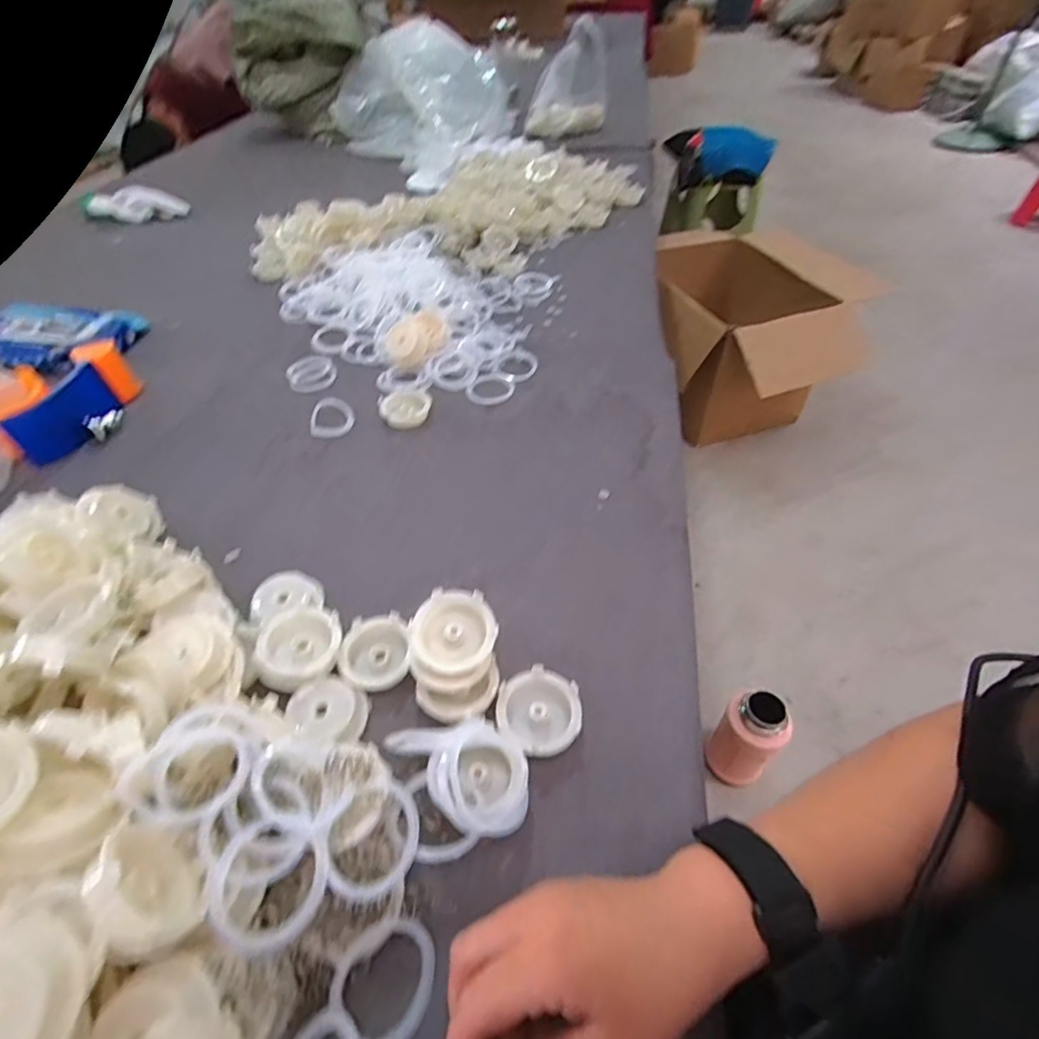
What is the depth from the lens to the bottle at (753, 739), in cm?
89.9
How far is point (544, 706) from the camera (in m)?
0.35
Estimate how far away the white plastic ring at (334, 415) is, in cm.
59.2
